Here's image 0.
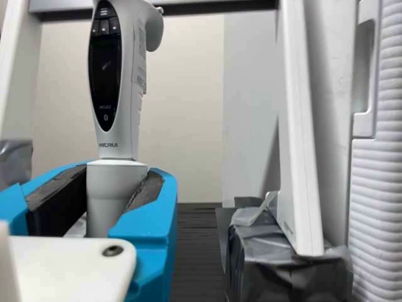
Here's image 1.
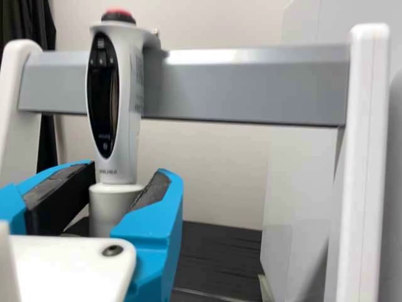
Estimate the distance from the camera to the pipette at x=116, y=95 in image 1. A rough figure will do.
14 centimetres
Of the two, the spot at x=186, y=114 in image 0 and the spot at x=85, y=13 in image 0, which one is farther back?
the spot at x=186, y=114 in image 0
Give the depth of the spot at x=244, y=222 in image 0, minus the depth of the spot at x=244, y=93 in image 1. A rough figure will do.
10 centimetres
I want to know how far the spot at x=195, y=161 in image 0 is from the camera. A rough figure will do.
93 centimetres
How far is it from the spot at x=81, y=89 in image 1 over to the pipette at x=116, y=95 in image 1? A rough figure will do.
9 centimetres
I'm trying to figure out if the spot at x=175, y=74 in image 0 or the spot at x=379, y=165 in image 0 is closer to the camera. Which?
the spot at x=379, y=165 in image 0
